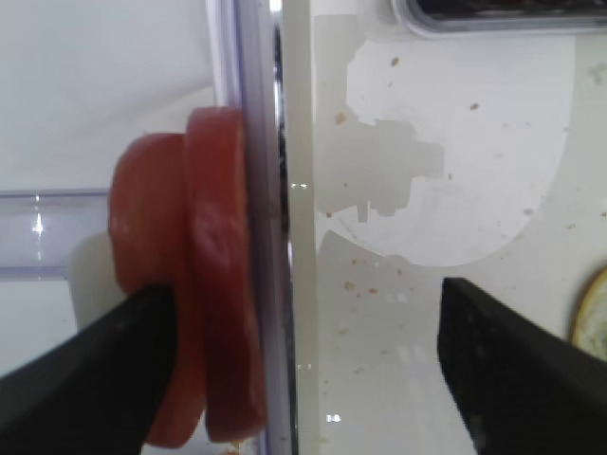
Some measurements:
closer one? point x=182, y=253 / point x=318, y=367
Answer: Point x=182, y=253
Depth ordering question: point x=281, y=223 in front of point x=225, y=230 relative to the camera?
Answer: No
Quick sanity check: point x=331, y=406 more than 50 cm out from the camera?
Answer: No
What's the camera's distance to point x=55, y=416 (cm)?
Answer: About 6.6 cm
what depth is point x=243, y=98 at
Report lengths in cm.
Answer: About 15.5 cm
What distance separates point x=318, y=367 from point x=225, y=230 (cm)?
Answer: About 10.9 cm
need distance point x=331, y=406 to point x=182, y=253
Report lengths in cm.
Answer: About 12.0 cm
